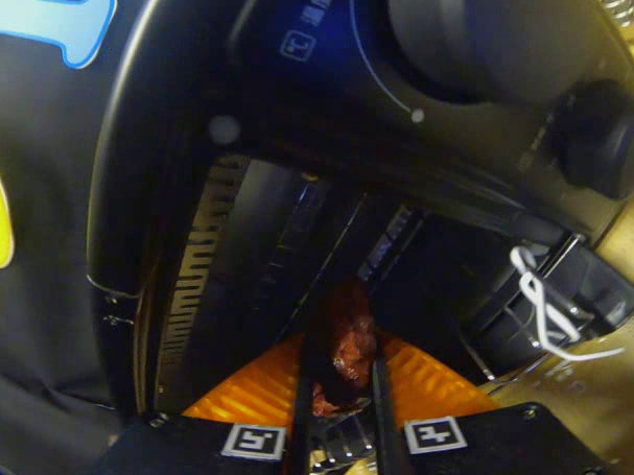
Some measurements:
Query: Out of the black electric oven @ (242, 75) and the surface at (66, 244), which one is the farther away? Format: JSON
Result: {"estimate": "surface at (66, 244)"}
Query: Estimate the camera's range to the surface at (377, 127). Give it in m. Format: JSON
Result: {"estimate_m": 0.051}
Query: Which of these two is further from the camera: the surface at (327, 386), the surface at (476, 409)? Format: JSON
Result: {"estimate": "surface at (327, 386)"}
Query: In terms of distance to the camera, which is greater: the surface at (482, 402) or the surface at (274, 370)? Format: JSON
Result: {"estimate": "surface at (274, 370)"}
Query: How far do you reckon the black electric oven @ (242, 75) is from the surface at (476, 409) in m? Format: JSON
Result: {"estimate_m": 0.103}
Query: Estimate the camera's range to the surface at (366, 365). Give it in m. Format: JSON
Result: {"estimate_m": 0.107}
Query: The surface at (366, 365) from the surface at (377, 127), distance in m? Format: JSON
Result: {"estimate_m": 0.090}
